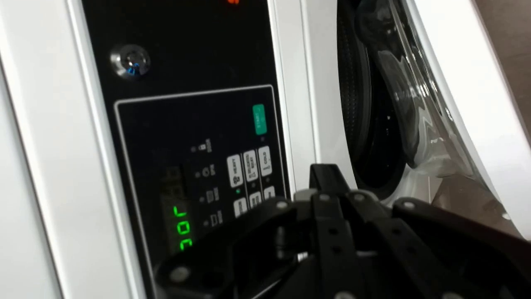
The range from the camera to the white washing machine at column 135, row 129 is 17.6 centimeters.
